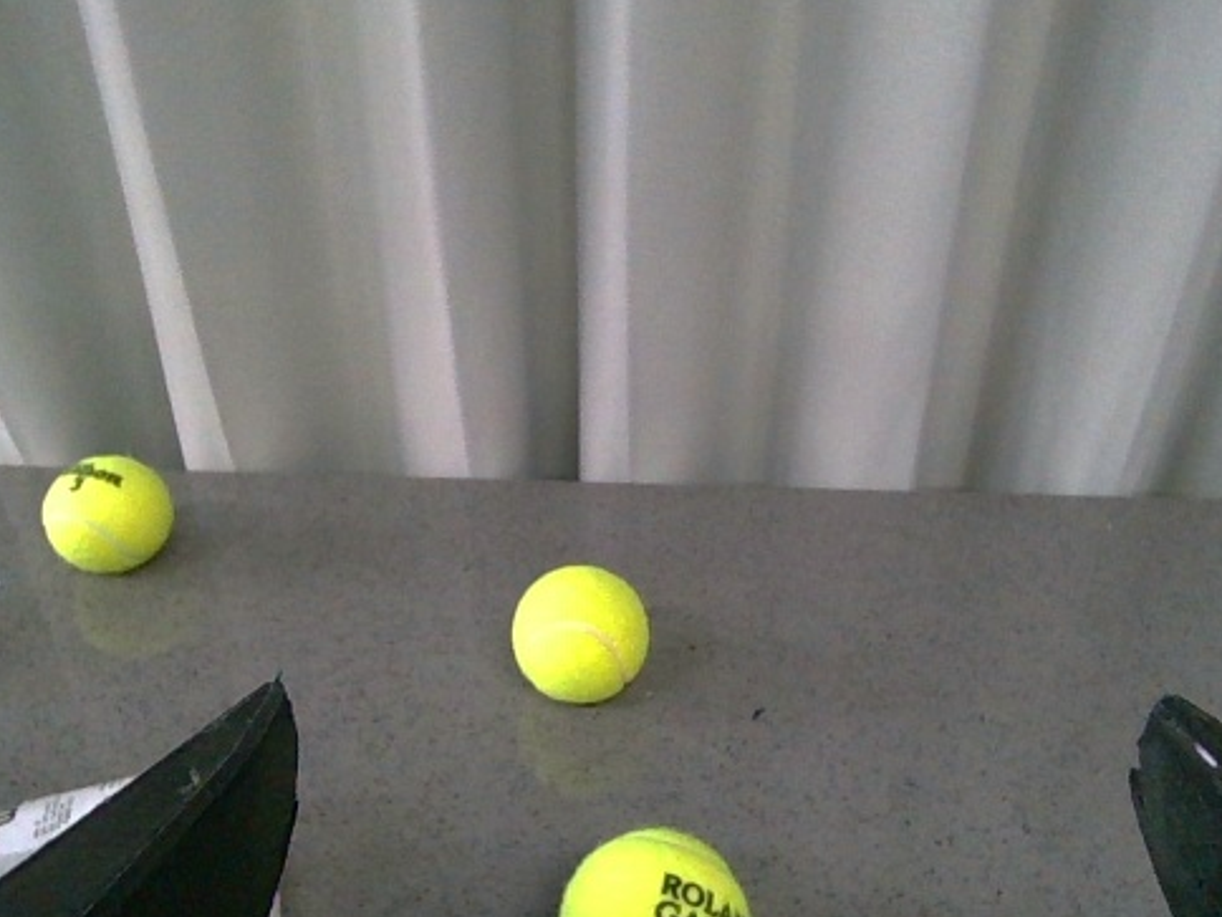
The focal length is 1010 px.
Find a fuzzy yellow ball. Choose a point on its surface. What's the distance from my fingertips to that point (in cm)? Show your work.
Where the fingertips would meet: pixel (696, 718), depth ≈ 10.0 cm
Fuzzy yellow ball: pixel (107, 506), depth ≈ 56.9 cm
Ahead = object depth - fingertip depth = 56.9 - 10.0 = 46.9 cm
Right of the fingertips ≈ -29.8 cm
Down from the fingertips ≈ -1.4 cm
Straight-line distance = √(ahead² + right² + down²) = √(46.9² + (-29.8)² + (-1.4)²) = 55.6 cm
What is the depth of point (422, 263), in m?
0.622
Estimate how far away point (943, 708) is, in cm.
50.6
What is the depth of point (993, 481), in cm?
73.2
